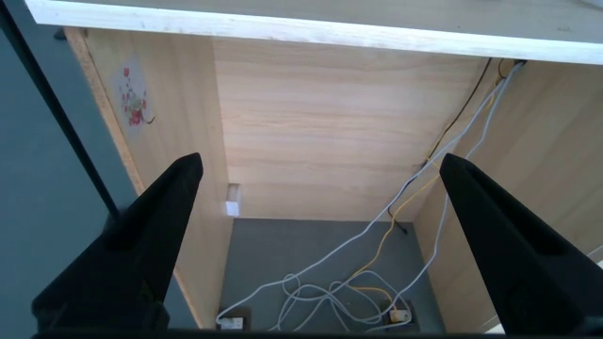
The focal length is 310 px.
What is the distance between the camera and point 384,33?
0.734 ft

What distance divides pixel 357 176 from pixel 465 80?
438 mm

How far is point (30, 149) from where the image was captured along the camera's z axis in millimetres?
1317

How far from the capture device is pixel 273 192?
3.758ft

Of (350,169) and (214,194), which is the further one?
(350,169)

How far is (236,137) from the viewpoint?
952mm

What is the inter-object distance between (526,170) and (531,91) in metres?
0.188

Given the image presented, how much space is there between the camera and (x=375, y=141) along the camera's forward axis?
0.997 metres

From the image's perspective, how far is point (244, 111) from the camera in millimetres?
889

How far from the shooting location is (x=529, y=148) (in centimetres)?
75.6

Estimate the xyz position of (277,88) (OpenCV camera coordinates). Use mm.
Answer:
(-68, -239, 847)

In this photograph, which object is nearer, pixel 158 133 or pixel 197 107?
pixel 158 133

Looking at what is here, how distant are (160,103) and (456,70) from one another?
0.749 metres

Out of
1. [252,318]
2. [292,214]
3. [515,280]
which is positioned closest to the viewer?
[515,280]

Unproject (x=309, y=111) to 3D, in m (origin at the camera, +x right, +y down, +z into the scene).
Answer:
(0.019, -0.190, 0.904)

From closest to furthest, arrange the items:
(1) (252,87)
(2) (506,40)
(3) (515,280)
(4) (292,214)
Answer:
(3) (515,280), (2) (506,40), (1) (252,87), (4) (292,214)

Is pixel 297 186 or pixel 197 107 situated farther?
pixel 297 186

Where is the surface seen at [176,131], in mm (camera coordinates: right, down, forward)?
(-196, -73, 490)

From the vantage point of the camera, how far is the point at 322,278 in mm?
1123

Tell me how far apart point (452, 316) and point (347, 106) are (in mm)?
758

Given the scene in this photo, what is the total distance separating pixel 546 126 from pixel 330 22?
28.53 inches

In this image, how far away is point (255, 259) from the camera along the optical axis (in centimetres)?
114.2

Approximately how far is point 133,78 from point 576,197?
0.811 meters
